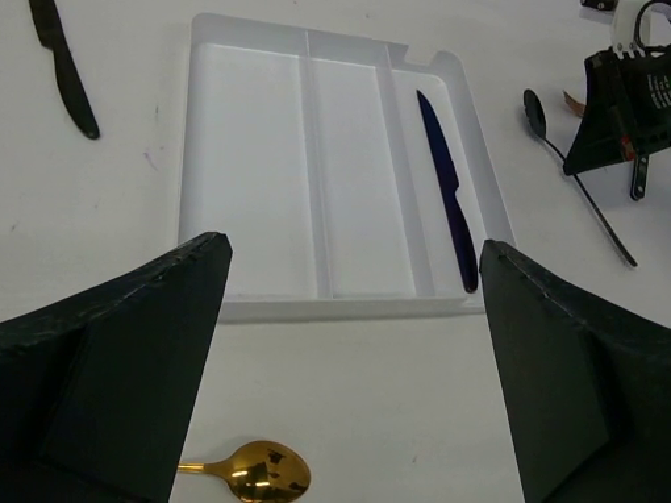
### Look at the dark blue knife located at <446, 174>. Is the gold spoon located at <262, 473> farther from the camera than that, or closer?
closer

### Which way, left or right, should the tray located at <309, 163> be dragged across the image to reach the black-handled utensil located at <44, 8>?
left

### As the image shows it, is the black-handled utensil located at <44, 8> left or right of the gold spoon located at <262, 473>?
left

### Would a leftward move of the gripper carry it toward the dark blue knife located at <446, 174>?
no

